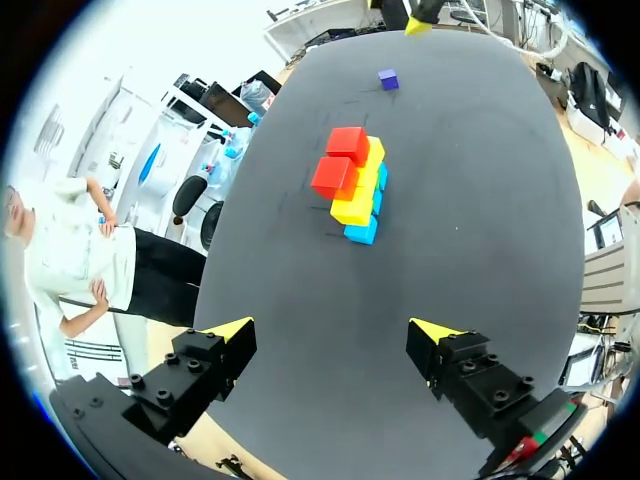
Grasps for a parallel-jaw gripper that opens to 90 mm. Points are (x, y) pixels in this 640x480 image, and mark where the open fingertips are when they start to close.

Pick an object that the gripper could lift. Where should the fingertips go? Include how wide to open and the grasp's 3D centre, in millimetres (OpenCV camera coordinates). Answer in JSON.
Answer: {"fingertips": [[310, 194], [372, 207]], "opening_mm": 69, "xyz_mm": [9, -42, 199]}

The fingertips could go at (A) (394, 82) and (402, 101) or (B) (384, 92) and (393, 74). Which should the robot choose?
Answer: B

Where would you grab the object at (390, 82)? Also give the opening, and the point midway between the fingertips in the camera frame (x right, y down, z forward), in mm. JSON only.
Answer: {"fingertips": [[377, 85], [402, 80]], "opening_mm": 53, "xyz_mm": [118, -316, 310]}

